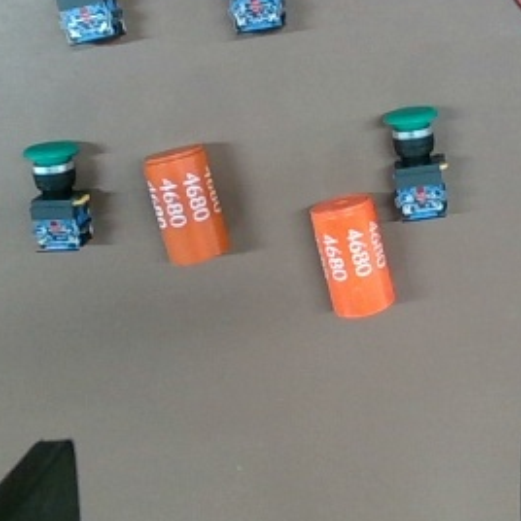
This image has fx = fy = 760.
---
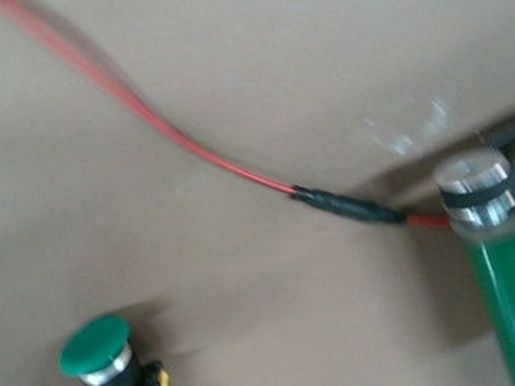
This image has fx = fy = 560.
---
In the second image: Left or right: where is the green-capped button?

left

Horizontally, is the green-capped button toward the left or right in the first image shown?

right

